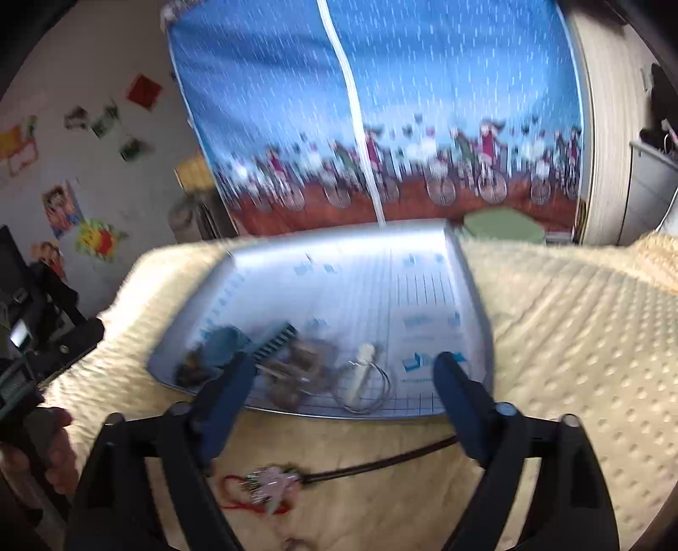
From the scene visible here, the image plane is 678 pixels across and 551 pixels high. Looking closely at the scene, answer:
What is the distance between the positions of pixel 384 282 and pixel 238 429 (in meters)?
0.218

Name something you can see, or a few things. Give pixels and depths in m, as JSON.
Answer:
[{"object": "dark comb", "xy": [273, 339], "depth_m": 0.200}, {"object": "flowered hairpin", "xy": [276, 481], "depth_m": 0.146}]

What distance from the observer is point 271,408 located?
0.195 meters

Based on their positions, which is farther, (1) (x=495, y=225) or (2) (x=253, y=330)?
(1) (x=495, y=225)

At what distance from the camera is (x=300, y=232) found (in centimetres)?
108.4

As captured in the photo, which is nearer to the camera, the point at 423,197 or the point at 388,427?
the point at 388,427

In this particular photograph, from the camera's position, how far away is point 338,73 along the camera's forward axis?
61.0 cm

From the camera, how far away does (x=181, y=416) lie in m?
0.063

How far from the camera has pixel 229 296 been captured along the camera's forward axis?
0.346m

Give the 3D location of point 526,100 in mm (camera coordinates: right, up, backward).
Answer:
(530, 530, -455)

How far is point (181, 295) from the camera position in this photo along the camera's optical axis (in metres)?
0.363

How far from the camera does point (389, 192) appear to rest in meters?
0.819

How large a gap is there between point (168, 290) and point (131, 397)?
20.9 cm

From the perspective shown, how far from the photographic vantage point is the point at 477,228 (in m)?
0.689

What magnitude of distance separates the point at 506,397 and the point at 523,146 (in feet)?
2.505

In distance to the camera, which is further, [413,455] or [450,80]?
[450,80]

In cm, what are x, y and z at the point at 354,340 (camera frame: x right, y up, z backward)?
(1.2, -5.2, -24.2)

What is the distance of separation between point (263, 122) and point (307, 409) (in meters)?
0.947
